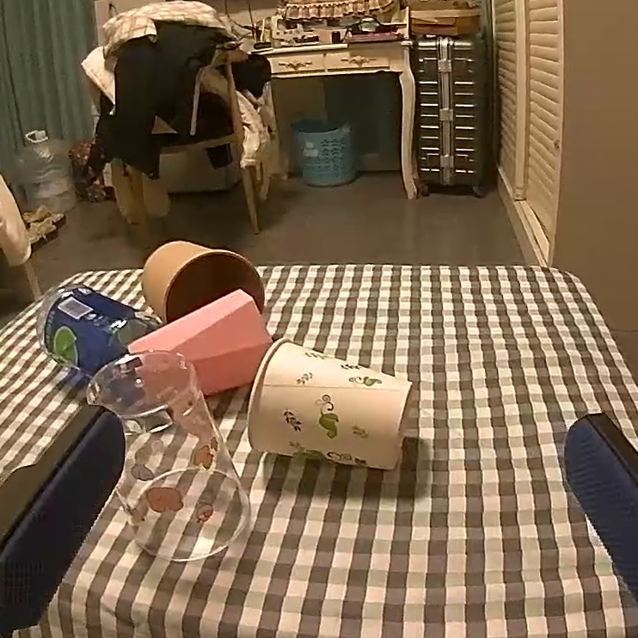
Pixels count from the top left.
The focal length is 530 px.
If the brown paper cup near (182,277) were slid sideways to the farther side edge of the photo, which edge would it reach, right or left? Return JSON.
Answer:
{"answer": "right"}
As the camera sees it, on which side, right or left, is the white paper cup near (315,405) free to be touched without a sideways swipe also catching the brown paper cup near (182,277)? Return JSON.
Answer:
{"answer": "right"}
